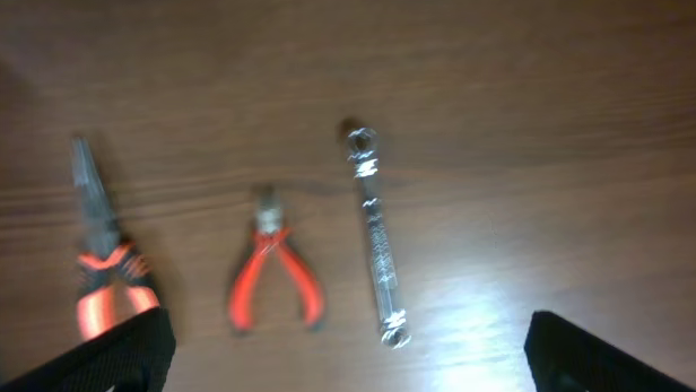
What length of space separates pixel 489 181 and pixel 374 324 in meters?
0.141

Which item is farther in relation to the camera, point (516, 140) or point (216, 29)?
point (516, 140)

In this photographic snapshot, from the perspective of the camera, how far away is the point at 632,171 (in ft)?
0.920

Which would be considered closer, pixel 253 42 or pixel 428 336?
pixel 253 42

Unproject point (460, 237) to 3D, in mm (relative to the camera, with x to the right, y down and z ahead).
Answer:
(86, 32, 280)

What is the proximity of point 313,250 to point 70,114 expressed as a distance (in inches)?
7.53

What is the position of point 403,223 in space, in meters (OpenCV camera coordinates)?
(0.042, 0.020, 0.275)

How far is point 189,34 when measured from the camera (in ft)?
0.804

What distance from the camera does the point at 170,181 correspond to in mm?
259

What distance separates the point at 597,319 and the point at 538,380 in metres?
0.268

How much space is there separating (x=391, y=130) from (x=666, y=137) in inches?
8.41

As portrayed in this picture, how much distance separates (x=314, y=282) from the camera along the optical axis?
0.278 meters

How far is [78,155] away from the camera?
248 mm

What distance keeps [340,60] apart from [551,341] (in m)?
0.219

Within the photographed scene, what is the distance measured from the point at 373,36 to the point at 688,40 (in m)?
0.234

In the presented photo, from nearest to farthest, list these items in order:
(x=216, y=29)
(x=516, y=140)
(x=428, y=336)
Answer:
(x=216, y=29) < (x=516, y=140) < (x=428, y=336)

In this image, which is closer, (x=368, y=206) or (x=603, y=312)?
(x=368, y=206)

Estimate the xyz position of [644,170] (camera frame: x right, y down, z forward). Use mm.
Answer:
(230, -20, 281)

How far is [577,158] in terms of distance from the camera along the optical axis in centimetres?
27.6

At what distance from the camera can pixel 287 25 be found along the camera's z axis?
0.248 m

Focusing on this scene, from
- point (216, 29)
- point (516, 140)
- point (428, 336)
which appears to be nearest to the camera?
point (216, 29)

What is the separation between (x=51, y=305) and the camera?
26.8 centimetres

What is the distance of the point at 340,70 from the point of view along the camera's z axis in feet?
0.836
